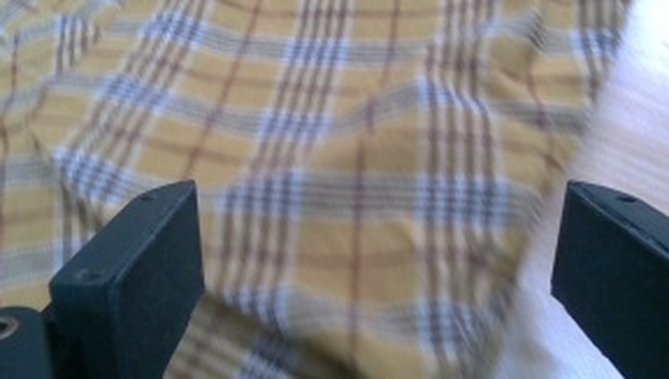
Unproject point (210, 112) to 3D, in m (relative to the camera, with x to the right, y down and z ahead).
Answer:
(-0.037, -0.023, 0.150)

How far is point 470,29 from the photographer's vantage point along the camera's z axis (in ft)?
0.51

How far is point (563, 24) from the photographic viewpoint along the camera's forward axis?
147mm

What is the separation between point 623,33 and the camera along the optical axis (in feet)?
0.52

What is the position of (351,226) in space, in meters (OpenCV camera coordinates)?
(0.004, 0.009, 0.129)

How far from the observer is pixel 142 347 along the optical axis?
2.76 inches

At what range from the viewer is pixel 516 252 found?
0.385ft

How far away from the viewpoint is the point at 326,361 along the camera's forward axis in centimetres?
11.5

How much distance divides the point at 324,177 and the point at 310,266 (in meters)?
0.03

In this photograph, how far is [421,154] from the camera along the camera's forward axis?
0.435 ft

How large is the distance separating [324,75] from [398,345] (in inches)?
3.38

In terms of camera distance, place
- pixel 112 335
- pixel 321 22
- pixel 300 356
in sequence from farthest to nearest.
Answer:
pixel 321 22 → pixel 300 356 → pixel 112 335

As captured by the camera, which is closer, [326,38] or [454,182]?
[454,182]

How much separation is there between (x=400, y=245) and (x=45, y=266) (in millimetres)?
91

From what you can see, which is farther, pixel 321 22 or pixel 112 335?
pixel 321 22

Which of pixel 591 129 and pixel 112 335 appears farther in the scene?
pixel 591 129

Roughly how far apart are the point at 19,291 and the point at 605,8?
7.07 inches

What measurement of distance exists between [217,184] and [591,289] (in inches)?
3.72

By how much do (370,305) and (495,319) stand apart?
0.03 metres

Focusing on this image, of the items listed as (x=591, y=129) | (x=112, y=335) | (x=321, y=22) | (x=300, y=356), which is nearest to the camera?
(x=112, y=335)

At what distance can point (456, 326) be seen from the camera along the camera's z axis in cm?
10.7

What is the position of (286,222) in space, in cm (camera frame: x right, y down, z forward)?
(-1.2, 0.8, 13.2)

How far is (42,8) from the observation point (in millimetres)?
186
